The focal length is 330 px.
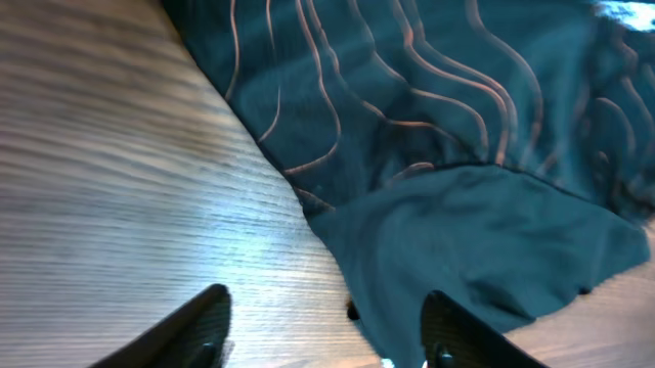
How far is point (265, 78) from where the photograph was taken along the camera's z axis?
0.11m

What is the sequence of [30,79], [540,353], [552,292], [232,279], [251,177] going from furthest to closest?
[540,353], [552,292], [232,279], [251,177], [30,79]

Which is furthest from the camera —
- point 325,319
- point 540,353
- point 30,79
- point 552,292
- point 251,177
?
point 540,353

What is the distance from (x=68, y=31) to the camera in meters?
0.09

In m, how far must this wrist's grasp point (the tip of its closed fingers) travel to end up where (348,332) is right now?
0.11

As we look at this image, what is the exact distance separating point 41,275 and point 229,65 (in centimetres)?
10.5

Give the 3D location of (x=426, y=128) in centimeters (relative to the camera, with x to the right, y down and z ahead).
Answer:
(4.1, -2.4, 14.0)

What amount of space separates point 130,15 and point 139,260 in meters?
0.09

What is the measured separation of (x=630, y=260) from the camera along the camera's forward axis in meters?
0.24

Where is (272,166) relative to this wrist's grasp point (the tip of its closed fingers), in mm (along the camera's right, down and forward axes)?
(-21, -41, 33)

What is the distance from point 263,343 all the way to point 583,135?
19.8cm

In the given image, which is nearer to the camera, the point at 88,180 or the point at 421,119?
the point at 88,180

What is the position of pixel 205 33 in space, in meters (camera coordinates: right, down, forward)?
(-0.038, -0.046, 0.101)

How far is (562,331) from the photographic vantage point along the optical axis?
0.27m

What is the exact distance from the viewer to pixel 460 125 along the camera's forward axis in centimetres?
14.4

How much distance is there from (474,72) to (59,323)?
0.20 m

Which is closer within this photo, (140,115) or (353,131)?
(140,115)

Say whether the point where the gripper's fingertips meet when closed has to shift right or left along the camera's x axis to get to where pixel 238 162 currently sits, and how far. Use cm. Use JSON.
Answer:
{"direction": "left", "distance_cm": 3.2}

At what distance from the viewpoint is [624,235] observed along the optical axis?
0.22 metres

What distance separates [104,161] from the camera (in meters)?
0.11

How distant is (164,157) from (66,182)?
3.2 cm

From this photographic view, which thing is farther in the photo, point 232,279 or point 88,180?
point 232,279

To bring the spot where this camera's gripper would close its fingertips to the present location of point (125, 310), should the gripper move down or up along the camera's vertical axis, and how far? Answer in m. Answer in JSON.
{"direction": "down", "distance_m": 0.019}

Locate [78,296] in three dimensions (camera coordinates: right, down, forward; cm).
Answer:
(-9.9, 4.4, 13.0)

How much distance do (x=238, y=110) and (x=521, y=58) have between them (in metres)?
0.12

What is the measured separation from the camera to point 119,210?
11.9cm

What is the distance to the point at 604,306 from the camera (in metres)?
0.27
